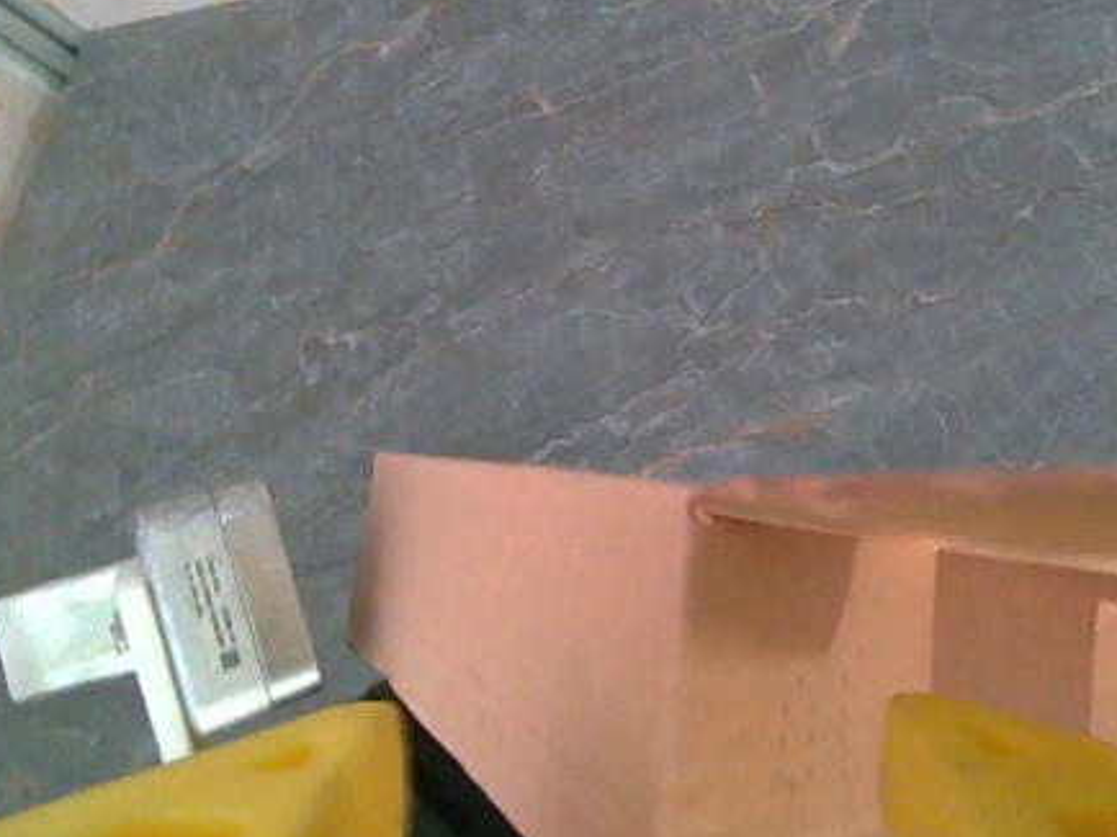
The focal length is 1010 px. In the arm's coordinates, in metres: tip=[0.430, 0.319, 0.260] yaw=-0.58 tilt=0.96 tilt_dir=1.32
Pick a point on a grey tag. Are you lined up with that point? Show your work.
Grey tag: pixel (189, 616)
Spot straight below the gripper: (639, 741)
Offset right in the picture ≈ -0.101 m
Offset up in the picture ≈ 0.026 m
Picture right, in the arm's axes = (cos(yaw), sin(yaw)) = (cos(-0.58), sin(-0.58)) = (0.836, -0.548)
Picture up, in the arm's axes = (-sin(yaw), cos(yaw)) = (0.548, 0.836)
Move = offset right × picture right + offset up × picture up = -0.101 × (0.836, -0.548) + 0.026 × (0.548, 0.836) = (-0.070, 0.077) m
New position = tip + move = (0.430, 0.319) + (-0.070, 0.077) = (0.360, 0.396) m
Distance to move = √((-0.070)² + 0.077²) = 0.104 m
Lined up (within 0.02 m)? 0.104 ≥ 0.02, so no
